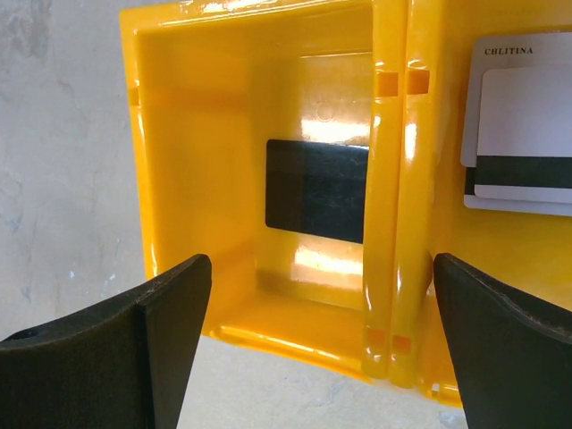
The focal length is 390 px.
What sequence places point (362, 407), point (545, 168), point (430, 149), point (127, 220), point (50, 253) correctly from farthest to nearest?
1. point (50, 253)
2. point (127, 220)
3. point (362, 407)
4. point (545, 168)
5. point (430, 149)

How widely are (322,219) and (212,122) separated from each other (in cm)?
7.9

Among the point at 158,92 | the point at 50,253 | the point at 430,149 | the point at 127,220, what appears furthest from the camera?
the point at 50,253

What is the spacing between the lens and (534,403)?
72 mm

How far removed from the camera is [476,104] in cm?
15.8

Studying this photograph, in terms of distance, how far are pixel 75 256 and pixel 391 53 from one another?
333mm

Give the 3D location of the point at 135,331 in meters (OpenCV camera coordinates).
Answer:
(-0.035, 0.027, 0.093)

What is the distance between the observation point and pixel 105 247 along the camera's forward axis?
0.334m

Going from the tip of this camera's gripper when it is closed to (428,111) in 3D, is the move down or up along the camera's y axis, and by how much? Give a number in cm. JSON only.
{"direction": "up", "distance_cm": 4.9}

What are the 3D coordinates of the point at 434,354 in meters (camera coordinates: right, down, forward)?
(0.064, 0.060, 0.161)

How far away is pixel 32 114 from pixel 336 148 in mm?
277

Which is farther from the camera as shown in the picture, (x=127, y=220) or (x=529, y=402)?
(x=127, y=220)

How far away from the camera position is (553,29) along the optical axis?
0.469 ft

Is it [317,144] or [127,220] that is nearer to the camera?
[317,144]

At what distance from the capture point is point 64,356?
2.74 inches

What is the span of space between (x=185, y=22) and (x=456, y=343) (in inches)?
5.96

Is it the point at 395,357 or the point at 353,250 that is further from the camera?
the point at 353,250

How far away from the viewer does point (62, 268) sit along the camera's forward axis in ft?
1.218

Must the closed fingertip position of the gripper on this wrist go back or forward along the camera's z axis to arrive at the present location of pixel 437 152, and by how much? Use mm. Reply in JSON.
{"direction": "back", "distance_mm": 29}

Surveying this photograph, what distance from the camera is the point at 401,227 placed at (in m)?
0.127

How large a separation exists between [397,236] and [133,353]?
0.277ft

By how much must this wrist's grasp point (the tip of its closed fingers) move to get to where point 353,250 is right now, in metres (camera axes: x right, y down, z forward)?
(0.025, 0.003, 0.070)

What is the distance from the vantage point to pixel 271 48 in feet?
0.617

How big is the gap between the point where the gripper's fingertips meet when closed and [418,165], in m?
0.052

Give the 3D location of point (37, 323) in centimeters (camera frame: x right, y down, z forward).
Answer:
(-24.9, 11.1, 41.3)

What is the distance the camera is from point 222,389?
0.300 m

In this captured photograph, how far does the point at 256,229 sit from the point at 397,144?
0.135m
